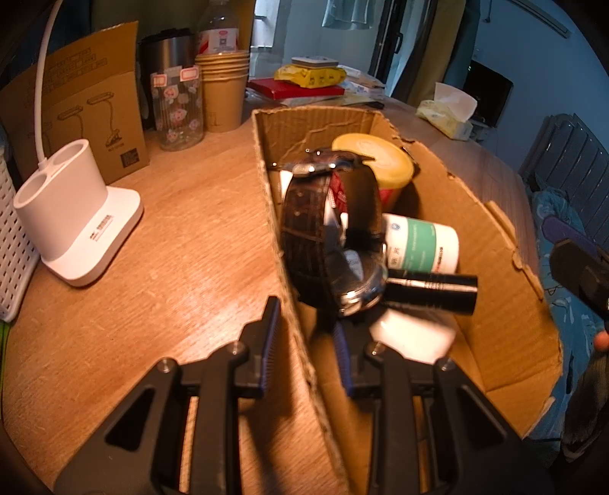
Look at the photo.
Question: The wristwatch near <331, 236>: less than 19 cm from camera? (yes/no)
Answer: yes

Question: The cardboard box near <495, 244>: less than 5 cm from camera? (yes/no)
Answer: no

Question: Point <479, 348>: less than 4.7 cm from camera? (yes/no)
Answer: no

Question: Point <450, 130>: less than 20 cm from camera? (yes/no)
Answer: no

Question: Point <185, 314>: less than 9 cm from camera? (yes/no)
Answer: no

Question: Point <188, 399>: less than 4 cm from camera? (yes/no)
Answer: no

